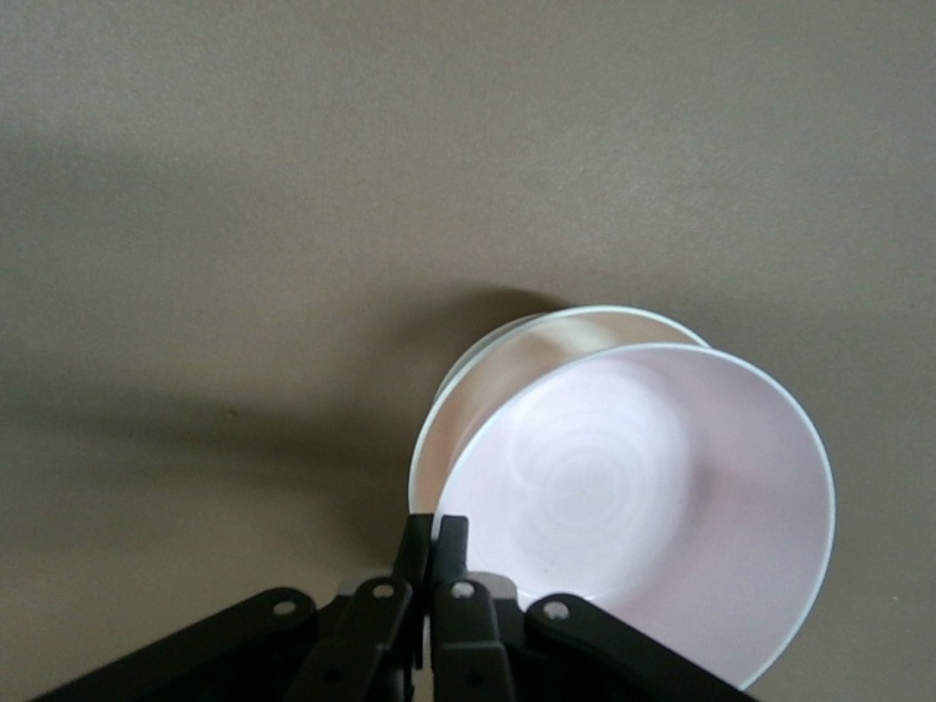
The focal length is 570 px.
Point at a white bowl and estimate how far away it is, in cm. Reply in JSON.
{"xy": [528, 347], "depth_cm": 18.3}
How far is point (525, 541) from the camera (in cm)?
19.0
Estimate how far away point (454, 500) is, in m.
0.180
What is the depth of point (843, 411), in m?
0.242
